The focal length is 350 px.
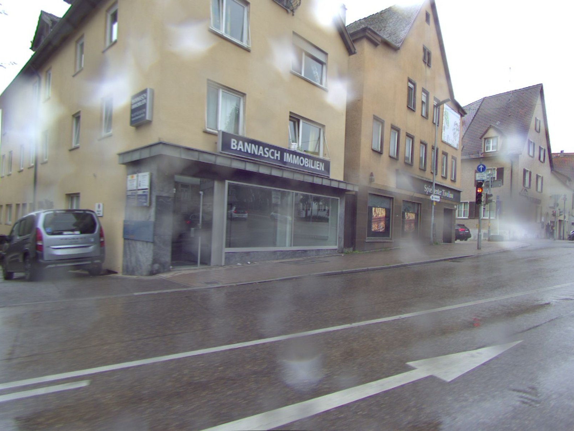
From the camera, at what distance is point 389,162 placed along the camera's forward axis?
59.4 ft

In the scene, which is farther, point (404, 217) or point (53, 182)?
point (404, 217)

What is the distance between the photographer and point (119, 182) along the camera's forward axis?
1015 cm

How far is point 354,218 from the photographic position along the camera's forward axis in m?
16.0

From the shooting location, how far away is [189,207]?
11269mm

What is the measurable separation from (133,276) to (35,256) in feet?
9.24

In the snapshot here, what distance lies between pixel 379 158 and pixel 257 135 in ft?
26.6

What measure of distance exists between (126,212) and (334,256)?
6.78 metres

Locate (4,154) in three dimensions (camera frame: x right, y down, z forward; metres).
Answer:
(-18.30, -3.82, 22.39)

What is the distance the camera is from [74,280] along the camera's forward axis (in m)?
9.21

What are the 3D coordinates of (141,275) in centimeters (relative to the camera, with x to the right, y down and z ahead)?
(-349, 138, 835)

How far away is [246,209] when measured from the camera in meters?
14.2

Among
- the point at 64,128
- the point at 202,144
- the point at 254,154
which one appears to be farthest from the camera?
the point at 64,128

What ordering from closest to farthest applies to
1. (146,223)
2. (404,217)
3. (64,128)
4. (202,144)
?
1. (146,223)
2. (202,144)
3. (64,128)
4. (404,217)

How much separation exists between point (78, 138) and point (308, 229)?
9.64 meters

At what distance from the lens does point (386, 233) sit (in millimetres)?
18521

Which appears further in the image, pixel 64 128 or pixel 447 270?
pixel 64 128

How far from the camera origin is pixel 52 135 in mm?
14985

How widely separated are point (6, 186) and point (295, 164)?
19980 millimetres

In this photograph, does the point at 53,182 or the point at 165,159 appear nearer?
the point at 165,159

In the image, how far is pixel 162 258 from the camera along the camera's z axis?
892 cm

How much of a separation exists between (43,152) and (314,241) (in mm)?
13553

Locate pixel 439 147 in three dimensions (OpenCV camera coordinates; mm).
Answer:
(9796, -4206, 23071)
